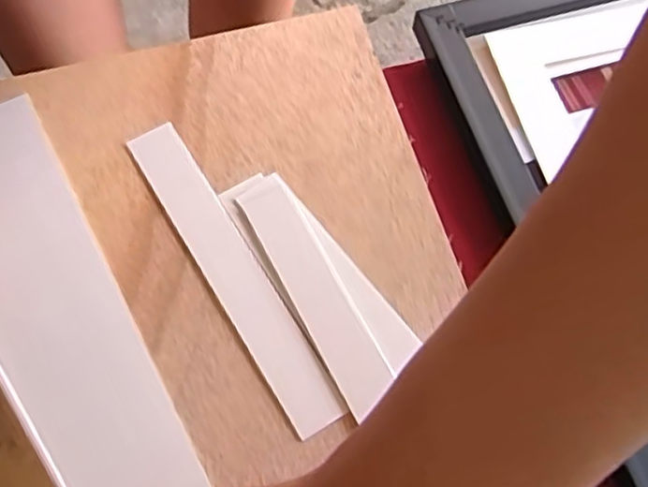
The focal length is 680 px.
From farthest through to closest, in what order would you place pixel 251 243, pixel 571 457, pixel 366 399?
1. pixel 251 243
2. pixel 366 399
3. pixel 571 457

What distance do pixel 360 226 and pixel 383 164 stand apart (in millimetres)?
38

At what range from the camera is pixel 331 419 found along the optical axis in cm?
30.1

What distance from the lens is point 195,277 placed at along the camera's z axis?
0.326 metres

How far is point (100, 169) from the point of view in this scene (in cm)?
34.6

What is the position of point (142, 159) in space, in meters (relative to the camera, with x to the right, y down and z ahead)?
(-0.093, -0.043, 0.348)

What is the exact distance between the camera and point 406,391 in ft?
0.607

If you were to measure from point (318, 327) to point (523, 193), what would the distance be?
0.400ft

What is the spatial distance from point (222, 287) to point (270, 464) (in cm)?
8.4

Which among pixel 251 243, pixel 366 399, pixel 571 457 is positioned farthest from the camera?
pixel 251 243

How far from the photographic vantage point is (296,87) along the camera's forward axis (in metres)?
0.370

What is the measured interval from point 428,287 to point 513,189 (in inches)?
2.57

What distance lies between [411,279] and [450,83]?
112mm

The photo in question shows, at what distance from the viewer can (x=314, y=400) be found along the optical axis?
303mm

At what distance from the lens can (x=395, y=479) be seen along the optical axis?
0.179 m

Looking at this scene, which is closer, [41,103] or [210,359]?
[210,359]

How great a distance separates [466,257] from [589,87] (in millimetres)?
111

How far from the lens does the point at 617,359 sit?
0.523 feet

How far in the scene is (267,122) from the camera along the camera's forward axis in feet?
1.181

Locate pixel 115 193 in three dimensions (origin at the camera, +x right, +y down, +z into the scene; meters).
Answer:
(-0.105, -0.025, 0.341)

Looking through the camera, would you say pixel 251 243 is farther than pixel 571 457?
Yes

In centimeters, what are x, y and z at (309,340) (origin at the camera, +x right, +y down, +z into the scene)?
(-0.7, 4.5, 31.2)

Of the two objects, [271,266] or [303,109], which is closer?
[271,266]
